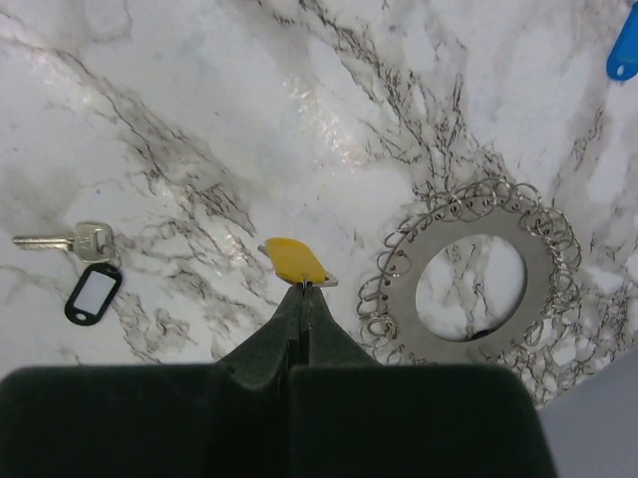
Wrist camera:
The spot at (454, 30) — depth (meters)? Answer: Depth: 0.218 m.
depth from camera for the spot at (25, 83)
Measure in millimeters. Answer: About 194 mm from the camera.
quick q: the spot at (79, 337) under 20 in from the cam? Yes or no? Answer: Yes
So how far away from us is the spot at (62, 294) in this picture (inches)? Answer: Somewhere near 9.4 in.
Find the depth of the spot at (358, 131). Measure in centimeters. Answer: 23.0 cm.
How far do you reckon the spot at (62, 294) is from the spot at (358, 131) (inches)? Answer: 8.1 in
